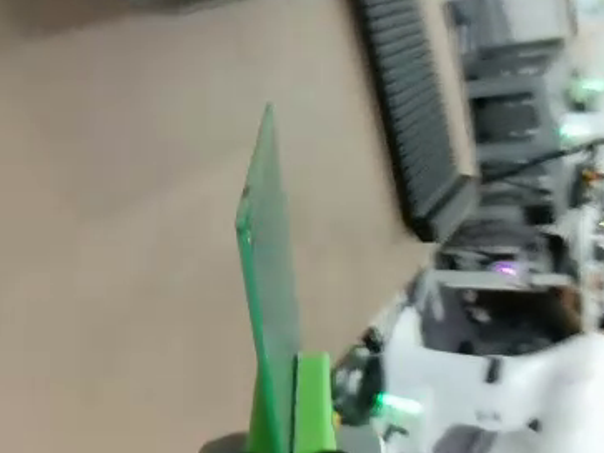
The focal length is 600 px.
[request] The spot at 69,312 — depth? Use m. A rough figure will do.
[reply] 0.38 meters
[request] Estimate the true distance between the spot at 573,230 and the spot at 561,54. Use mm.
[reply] 778 millimeters
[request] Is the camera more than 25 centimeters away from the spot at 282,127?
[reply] yes
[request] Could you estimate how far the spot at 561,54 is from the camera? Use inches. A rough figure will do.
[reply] 97 inches
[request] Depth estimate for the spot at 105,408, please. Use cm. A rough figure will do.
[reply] 40 centimeters
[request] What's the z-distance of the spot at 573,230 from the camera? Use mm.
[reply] 2517 millimeters
